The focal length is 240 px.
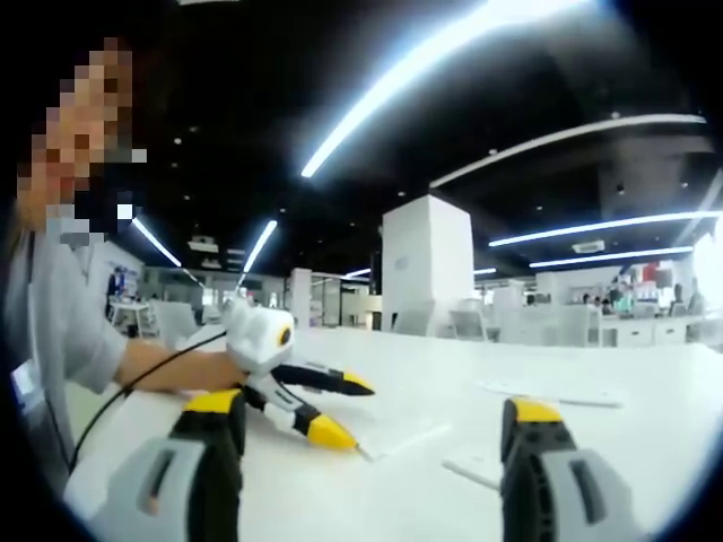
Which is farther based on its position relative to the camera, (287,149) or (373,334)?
(287,149)

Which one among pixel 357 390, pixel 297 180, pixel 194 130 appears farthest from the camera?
pixel 297 180

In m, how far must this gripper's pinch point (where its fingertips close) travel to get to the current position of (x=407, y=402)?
0.224

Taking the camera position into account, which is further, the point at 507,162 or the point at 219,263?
the point at 219,263

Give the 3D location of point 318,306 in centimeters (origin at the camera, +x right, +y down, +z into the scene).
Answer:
(-116.0, 48.4, 521.4)

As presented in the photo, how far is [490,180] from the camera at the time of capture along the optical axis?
9.015 ft

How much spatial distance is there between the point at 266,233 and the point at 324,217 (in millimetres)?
1278

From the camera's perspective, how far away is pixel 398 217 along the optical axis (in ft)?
11.258

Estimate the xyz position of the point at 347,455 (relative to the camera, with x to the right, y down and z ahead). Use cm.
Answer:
(-2.1, 15.7, 17.6)

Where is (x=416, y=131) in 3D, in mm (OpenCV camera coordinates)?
(503, -1664, 2141)

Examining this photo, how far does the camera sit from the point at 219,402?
0.082m

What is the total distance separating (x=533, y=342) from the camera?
925mm

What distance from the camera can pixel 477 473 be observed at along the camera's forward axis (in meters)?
0.129

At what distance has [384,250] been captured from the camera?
140.41 inches

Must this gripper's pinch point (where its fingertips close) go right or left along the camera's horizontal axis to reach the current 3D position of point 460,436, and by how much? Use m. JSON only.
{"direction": "right", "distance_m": 0.083}

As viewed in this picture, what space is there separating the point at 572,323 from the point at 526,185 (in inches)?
111.34

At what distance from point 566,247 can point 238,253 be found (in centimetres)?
772.2

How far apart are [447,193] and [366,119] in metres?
1.738

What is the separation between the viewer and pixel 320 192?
130.97 inches

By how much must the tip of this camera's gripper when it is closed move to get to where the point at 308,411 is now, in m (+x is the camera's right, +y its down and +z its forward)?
(-0.069, 0.066, 0.071)

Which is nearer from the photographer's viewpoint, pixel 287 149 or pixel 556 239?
pixel 287 149

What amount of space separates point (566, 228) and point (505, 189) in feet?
6.413

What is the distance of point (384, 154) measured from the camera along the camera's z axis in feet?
8.343

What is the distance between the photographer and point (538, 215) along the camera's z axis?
3288 mm

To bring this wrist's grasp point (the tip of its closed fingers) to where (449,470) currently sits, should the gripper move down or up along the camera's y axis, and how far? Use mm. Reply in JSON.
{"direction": "down", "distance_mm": 98}

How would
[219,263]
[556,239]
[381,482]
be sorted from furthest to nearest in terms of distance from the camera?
[219,263]
[556,239]
[381,482]

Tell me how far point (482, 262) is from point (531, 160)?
8.843 feet
